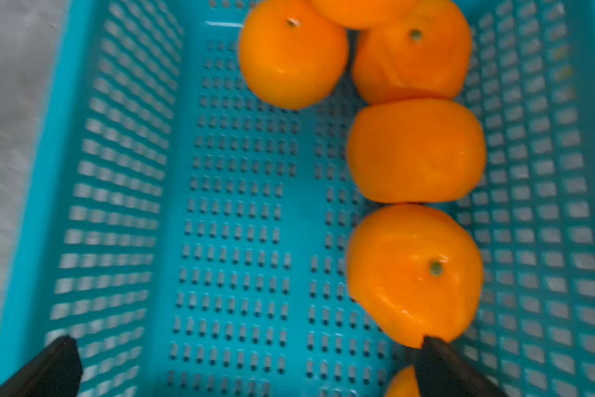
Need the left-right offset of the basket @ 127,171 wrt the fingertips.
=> 73 mm to the left, roughly.
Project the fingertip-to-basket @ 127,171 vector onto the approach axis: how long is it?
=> I'd say 121 mm.
